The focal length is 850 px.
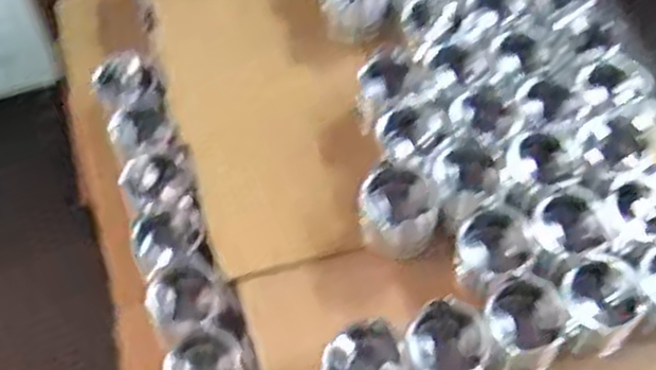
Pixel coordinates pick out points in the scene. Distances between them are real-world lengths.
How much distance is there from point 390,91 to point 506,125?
0.526ft

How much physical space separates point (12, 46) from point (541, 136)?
40.01 inches

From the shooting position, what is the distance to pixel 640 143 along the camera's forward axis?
1.14 metres

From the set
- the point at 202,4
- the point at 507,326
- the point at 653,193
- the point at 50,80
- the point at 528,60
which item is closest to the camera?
the point at 507,326

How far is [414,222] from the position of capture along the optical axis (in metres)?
1.03

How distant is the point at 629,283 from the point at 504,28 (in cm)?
42.6

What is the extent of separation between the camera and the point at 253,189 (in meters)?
1.12

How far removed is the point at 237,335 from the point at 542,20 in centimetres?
59.7

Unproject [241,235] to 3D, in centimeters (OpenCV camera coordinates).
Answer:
(-11.3, 6.8, 113.4)

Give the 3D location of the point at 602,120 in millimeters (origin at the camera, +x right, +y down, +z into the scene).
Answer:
(367, -87, 1106)

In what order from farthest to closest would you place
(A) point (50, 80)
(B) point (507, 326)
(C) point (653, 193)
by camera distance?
(A) point (50, 80)
(C) point (653, 193)
(B) point (507, 326)

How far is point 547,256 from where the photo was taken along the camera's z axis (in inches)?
39.10

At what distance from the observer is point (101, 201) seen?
1222 mm

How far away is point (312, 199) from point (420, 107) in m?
0.18

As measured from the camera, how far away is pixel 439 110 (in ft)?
3.59

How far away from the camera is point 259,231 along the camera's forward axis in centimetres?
112.5

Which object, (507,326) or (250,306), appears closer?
(507,326)

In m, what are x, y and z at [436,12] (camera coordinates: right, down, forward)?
(0.158, -0.250, 1.224)

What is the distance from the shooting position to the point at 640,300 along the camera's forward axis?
971 mm

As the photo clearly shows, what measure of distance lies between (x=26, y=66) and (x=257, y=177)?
0.72 meters

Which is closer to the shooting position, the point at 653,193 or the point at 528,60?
the point at 653,193

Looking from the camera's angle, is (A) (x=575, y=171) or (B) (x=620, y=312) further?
(A) (x=575, y=171)

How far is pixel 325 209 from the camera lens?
3.641 feet
